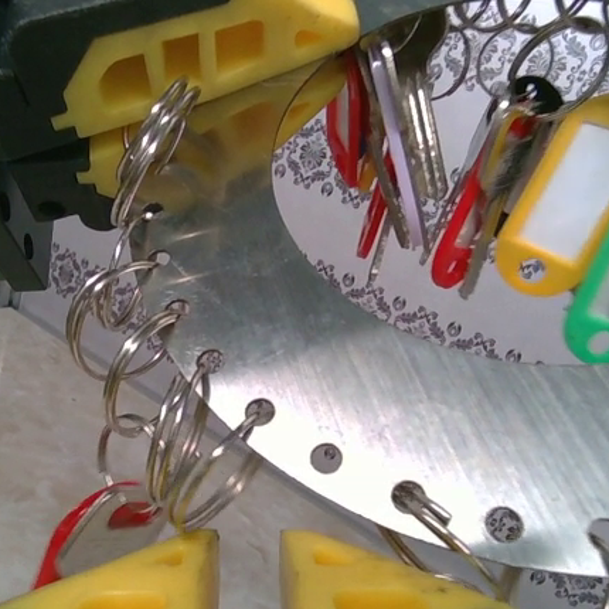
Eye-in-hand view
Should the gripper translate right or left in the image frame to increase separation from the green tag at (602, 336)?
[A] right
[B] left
B
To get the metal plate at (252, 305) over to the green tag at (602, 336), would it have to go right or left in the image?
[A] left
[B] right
B
